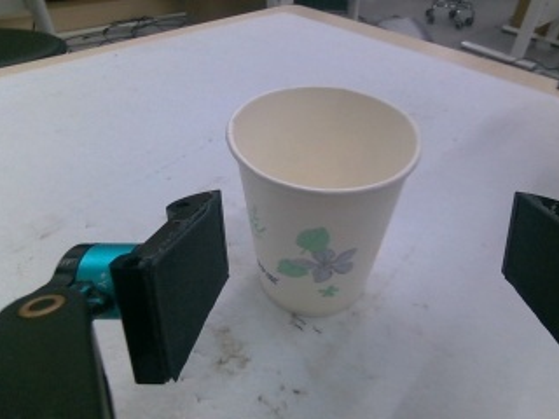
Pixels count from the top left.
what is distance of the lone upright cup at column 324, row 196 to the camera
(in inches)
4.5 inches
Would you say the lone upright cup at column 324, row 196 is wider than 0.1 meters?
nope
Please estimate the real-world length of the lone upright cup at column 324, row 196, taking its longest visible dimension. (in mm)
92 millimeters
